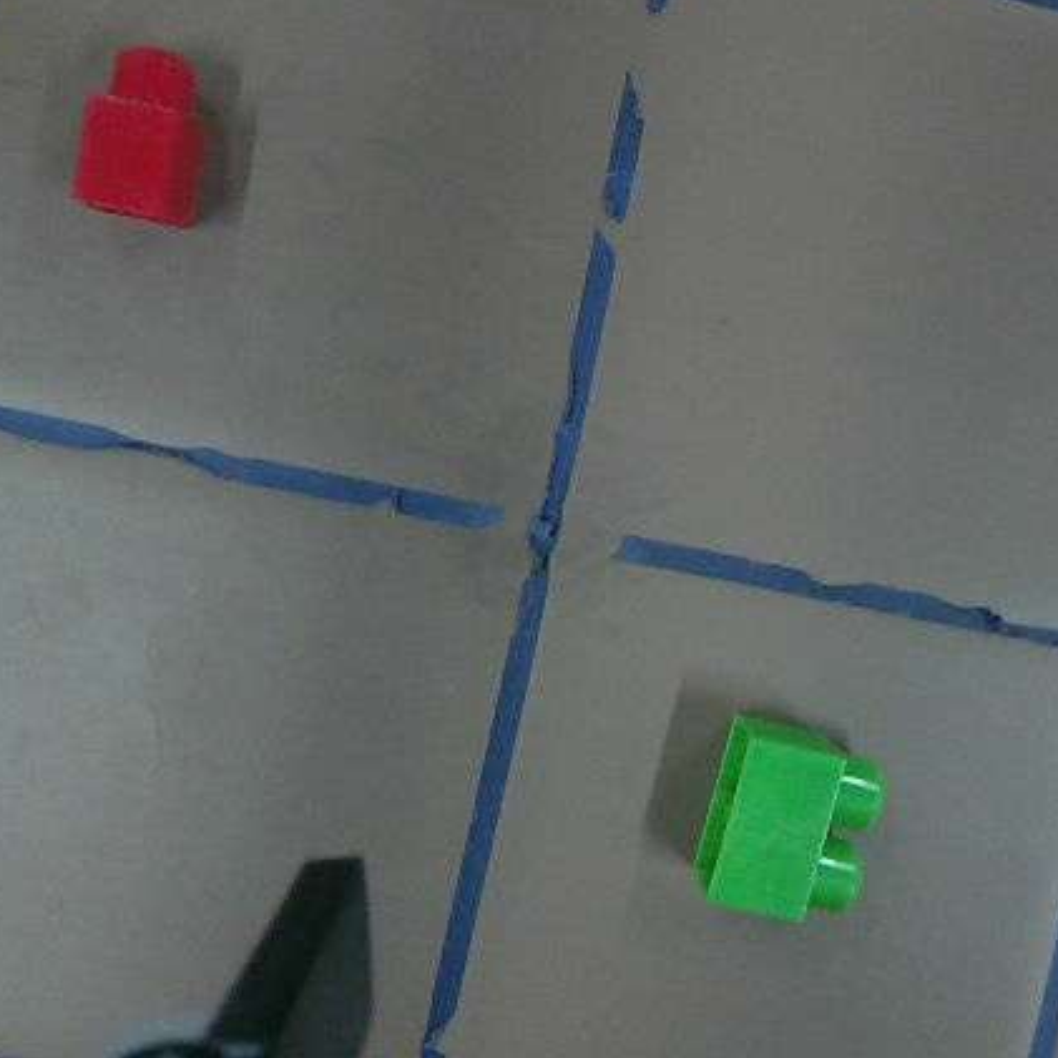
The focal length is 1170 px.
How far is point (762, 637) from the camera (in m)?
0.451
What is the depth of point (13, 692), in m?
0.430
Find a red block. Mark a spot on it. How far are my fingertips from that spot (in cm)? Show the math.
Where the fingertips would meet: at (716, 878), depth ≈ 16.0 cm
Red block: at (141, 136), depth ≈ 39.3 cm
Ahead = object depth − fingertip depth = 39.3 − 16.0 = 23.3 cm
Right of the fingertips ≈ -17.6 cm
Down from the fingertips ≈ -16.6 cm
Straight-line distance = √(ahead² + right² + down²) = √(23.3² + (-17.6)² + (-16.6)²) = 33.6 cm
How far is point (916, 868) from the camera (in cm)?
46.2
